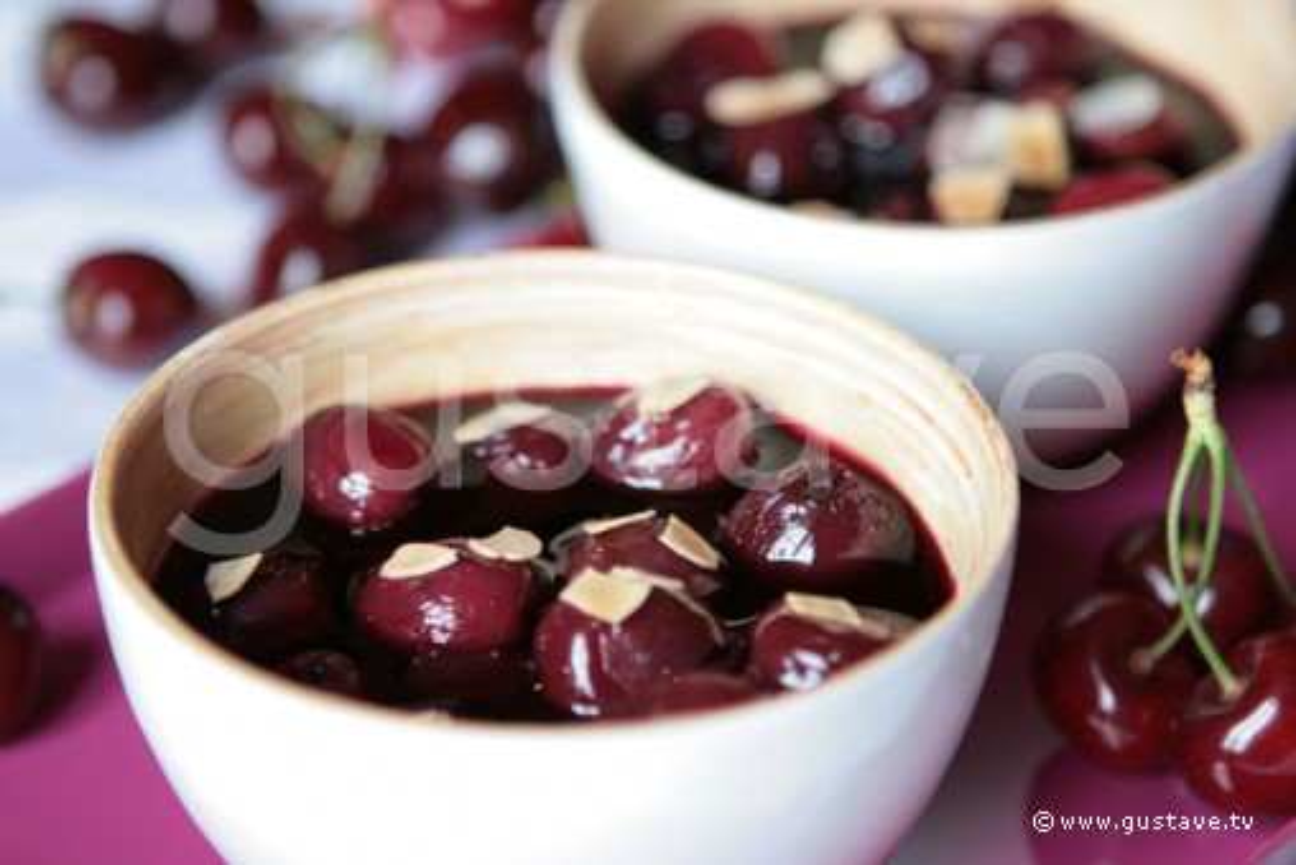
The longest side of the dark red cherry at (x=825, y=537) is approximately 2 centimeters.
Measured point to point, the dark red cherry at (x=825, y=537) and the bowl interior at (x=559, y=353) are 6 centimeters apart.
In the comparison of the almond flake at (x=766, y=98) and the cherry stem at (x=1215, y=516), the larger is the cherry stem.
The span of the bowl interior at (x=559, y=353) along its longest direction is 11 centimeters.
